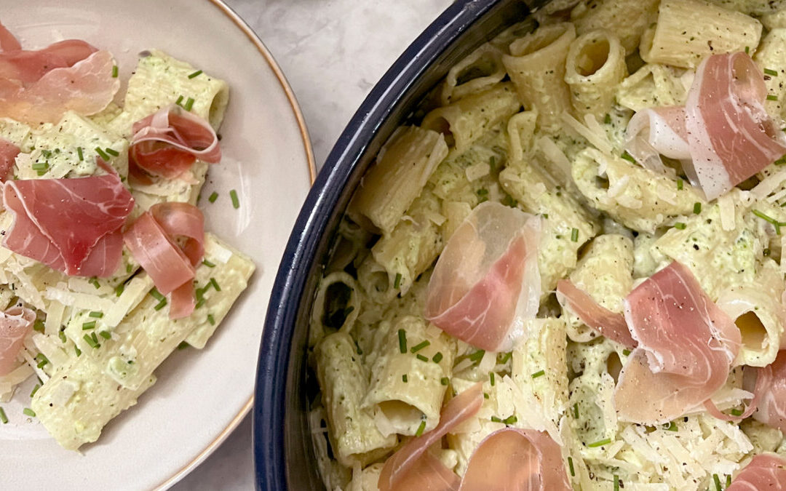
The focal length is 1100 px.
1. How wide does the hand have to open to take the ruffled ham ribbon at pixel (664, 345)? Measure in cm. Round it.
4 centimetres.
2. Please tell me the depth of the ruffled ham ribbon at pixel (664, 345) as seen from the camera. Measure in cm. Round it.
32 centimetres.
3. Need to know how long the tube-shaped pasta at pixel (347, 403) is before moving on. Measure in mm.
38 millimetres.
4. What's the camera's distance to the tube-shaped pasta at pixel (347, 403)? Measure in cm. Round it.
32 centimetres.
